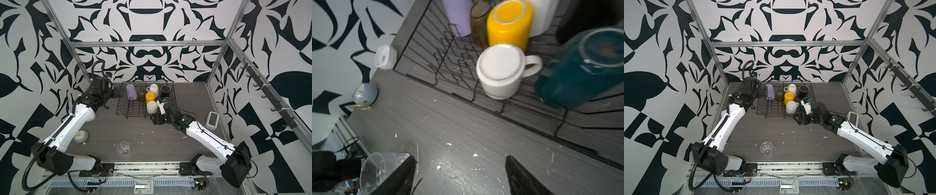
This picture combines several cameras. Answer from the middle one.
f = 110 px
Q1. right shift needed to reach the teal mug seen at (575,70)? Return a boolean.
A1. true

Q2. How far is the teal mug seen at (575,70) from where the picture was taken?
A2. 13.1 cm

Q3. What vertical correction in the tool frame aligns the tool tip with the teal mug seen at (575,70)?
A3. 5.6 cm up

